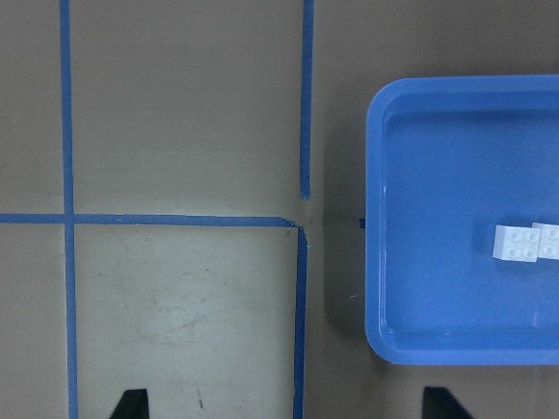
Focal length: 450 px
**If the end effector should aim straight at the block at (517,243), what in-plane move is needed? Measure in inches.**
right 9.2 inches, then up 0.8 inches

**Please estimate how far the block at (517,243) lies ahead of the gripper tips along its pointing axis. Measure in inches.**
approx. 10.2 inches

